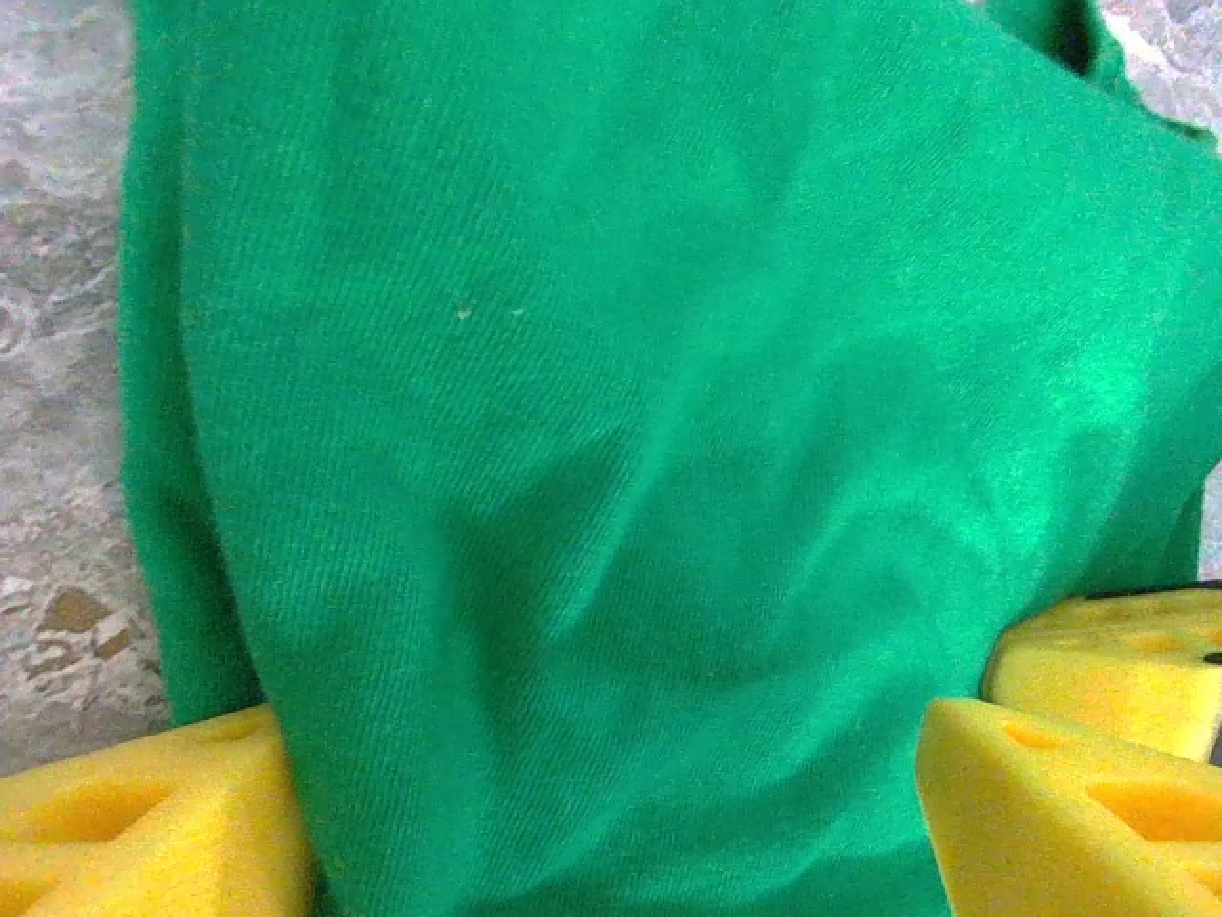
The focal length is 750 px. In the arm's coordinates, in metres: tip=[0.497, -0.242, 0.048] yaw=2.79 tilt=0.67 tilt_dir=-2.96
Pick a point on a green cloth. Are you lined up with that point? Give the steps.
Green cloth: pixel (634, 381)
Spot straight below the gripper: (615, 730)
Offset right in the image ≈ 0.002 m
Offset up in the image ≈ 0.044 m
Image right, in the arm's axes = (cos(yaw), sin(yaw)) = (cos(2.79), sin(2.79)) = (-0.939, 0.344)
Image up, in the arm's axes = (-sin(yaw), cos(yaw)) = (-0.344, -0.939)
Move = offset right × image right + offset up × image up = 0.002 × (-0.939, 0.344) + 0.044 × (-0.344, -0.939) = (-0.017, -0.041) m
Target = tip + move = (0.497, -0.242) + (-0.017, -0.041) = (0.480, -0.283) m
Distance to move = √((-0.017)² + (-0.041)²) = 0.044 m
Lined up (within 0.02 m)? 0.044 ≥ 0.02, so no
